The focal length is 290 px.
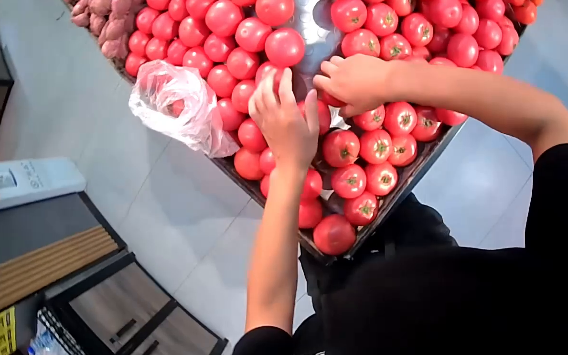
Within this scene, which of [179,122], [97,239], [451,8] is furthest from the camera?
[97,239]

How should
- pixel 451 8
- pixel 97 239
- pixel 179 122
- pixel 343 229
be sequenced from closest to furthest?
1. pixel 451 8
2. pixel 179 122
3. pixel 343 229
4. pixel 97 239

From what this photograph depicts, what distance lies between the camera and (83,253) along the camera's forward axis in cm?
140.3

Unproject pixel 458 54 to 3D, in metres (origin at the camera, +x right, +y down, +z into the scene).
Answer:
(0.326, -0.230, 0.447)

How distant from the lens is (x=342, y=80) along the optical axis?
44.1cm

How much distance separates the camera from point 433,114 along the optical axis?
55.0 centimetres

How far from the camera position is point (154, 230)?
5.840ft

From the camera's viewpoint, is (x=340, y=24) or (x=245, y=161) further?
(x=245, y=161)

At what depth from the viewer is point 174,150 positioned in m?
1.529

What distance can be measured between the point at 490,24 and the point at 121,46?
0.883m

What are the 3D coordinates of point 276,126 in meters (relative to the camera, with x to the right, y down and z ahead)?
(-0.012, -0.079, 0.451)

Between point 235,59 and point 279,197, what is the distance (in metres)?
0.272

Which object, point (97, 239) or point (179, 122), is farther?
point (97, 239)

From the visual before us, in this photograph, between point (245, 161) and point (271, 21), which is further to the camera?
point (245, 161)

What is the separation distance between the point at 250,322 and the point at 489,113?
0.459 m

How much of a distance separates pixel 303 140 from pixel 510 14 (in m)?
0.595

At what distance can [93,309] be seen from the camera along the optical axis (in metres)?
1.212

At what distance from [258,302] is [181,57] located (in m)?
0.511

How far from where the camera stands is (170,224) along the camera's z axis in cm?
171.0

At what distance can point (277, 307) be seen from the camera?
0.437 m

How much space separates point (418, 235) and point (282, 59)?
49.0cm

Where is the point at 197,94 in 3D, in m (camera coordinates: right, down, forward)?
(-0.157, -0.146, 0.498)

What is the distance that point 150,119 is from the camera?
1.880 ft
